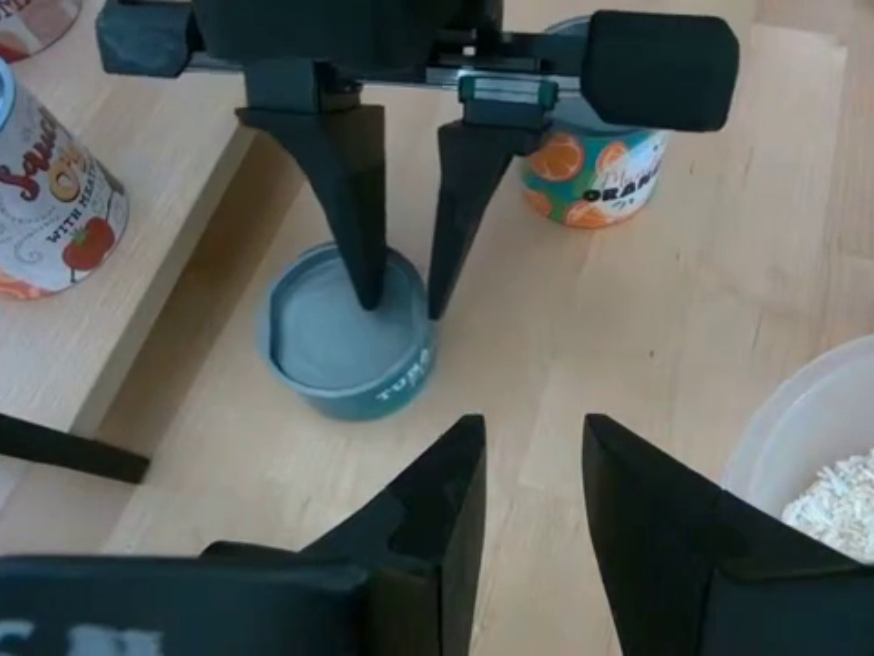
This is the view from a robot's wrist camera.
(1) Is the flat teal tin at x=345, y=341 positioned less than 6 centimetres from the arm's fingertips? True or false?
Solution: false
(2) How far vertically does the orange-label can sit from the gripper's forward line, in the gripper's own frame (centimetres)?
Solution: 3.6 centimetres up
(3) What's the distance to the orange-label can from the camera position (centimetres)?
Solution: approximately 23.1 centimetres
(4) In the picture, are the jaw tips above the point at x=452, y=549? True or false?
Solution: true
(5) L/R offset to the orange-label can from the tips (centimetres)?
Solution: 3.4 centimetres to the right
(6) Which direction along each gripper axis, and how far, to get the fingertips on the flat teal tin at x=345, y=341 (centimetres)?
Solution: 5.9 centimetres to the left; 2.2 centimetres down; 10.7 centimetres forward
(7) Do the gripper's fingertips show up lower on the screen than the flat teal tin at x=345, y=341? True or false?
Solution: true
